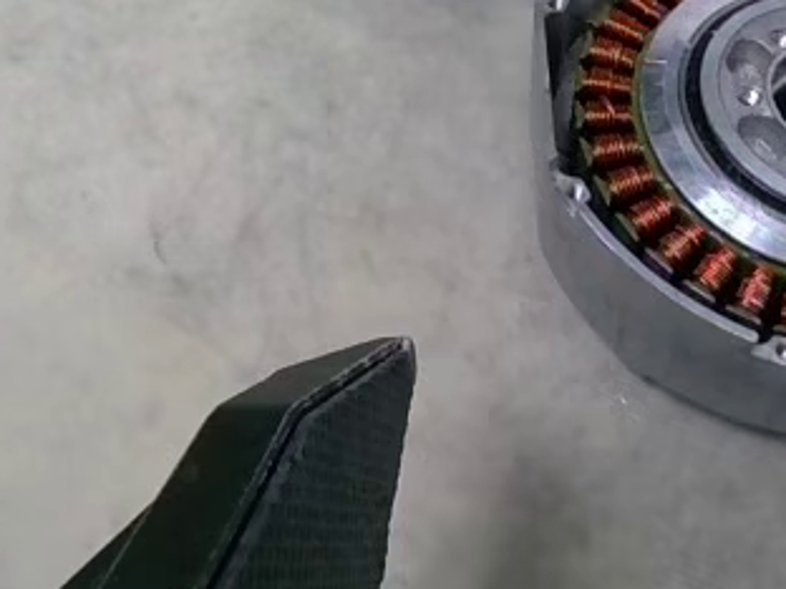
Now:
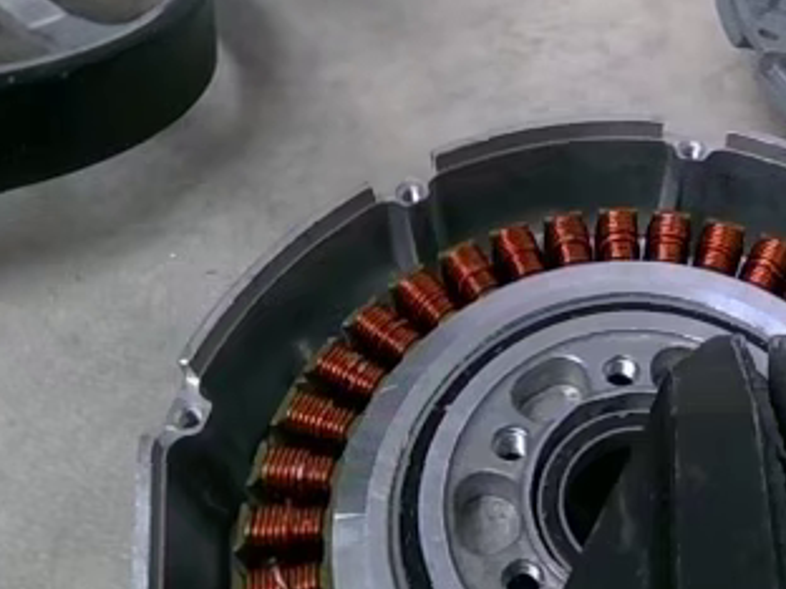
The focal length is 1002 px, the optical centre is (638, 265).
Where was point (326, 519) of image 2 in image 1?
[633, 83]
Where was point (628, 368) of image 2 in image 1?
out of view
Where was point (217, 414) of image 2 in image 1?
[567, 7]
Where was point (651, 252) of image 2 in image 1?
out of view
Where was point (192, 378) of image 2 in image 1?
out of view
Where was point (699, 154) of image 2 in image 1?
out of view
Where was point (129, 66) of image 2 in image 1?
out of view
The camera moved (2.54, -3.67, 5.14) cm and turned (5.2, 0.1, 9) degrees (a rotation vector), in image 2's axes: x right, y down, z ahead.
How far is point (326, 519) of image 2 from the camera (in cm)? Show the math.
Same point in image 1: (633, 83)
Lens distortion: small
Corrected for the turn = (633, 83) rotated by (-5.2, -0.1, -9) degrees = (610, 178)
Shift in y = 178 - 519 = -341 px
Pixels from centre = 178 - 265 = -87 px
Depth = (focal length * move down - pixels from centre * move ahead) / shift = (1002 * (-3.67) - (-87) * 5.14) / (-341) = (-3677.34 - (-447.18)) / (-341) = -3230.16 / (-341) = 9.5 cm
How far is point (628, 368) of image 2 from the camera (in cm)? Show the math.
Same point in image 1: out of view, so can't triangulate
Depth ≈ 10.4 cm
